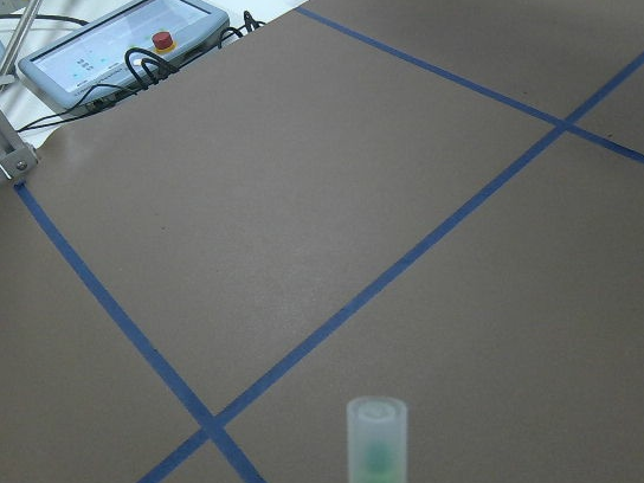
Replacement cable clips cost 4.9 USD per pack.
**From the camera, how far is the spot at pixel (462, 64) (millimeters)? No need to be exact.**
583 mm

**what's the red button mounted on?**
It's on the light-coloured control box with a blue edge.

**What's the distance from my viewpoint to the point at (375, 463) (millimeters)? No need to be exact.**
150 mm

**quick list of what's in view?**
Brown surface, blue lines, control box with red button, black cables, metal bracket, translucent cylindrical tip

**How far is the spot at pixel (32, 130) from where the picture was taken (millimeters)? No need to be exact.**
811 mm

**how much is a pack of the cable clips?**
A pack of cable clips costs 4.9 USD.

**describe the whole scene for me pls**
A mostly bare brown surface is crossed by straight blue lines. A control box with a red button and some black cables sits at the upper left, near part of a metal bracket. A translucent, slightly green cylindrical tip pokes up from the bottom edge.

